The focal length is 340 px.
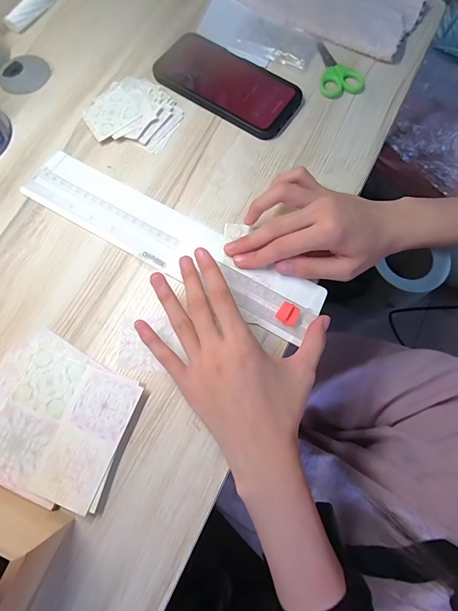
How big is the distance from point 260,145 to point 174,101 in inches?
4.42

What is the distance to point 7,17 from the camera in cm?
40.5

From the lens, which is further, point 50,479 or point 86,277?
point 86,277

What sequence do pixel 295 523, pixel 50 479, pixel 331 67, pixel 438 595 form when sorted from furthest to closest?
pixel 331 67 → pixel 438 595 → pixel 50 479 → pixel 295 523

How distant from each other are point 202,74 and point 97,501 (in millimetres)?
434

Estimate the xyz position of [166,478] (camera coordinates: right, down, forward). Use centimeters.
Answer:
(-5.1, 14.0, 28.9)

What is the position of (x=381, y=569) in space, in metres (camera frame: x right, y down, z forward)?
(0.162, 0.278, 0.375)

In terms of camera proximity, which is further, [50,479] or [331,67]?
[331,67]

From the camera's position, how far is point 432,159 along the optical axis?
2.102ft

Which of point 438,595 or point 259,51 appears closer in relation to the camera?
point 438,595

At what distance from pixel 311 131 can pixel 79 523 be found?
1.400ft

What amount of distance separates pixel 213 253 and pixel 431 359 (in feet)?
1.098

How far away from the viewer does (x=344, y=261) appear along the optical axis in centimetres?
30.1

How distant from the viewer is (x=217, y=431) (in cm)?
26.6

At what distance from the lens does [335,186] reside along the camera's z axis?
0.357 meters

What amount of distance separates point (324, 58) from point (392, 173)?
0.393m

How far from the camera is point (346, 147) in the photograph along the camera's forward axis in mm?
368

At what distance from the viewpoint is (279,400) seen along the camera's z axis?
257 millimetres

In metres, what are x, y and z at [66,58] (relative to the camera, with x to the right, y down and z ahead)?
(-0.199, -0.302, 0.412)

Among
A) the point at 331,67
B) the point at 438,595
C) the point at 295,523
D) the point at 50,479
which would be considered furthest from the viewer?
the point at 331,67

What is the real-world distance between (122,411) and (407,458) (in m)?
0.320

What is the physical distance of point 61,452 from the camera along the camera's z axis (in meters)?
0.282

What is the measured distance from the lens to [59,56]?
1.352ft
